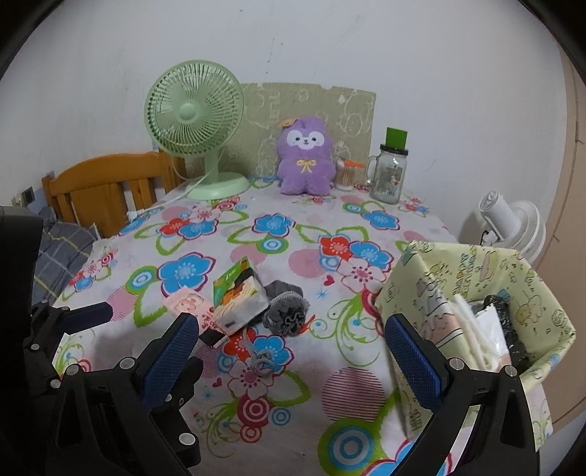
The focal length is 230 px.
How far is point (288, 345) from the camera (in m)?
0.20
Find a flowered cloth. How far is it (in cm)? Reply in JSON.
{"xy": [324, 413], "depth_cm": 14.7}
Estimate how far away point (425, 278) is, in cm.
14.4
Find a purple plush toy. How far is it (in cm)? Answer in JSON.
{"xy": [304, 144], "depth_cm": 48.8}
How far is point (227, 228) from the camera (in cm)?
38.4
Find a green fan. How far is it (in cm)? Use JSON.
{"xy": [194, 106], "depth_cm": 33.2}
